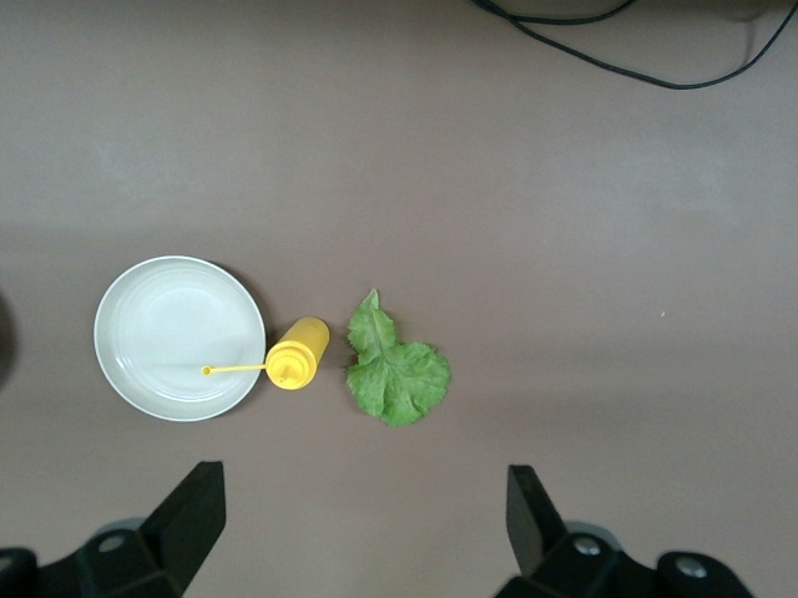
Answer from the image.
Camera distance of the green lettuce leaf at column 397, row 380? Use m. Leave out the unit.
0.591

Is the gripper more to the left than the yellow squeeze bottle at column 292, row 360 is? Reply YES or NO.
NO

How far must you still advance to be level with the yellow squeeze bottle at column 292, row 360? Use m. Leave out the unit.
0.278

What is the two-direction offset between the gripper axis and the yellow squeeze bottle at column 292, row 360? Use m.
left: 0.087, down: 0.027

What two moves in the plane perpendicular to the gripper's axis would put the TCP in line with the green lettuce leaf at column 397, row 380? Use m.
right: 0.009, down: 0.087

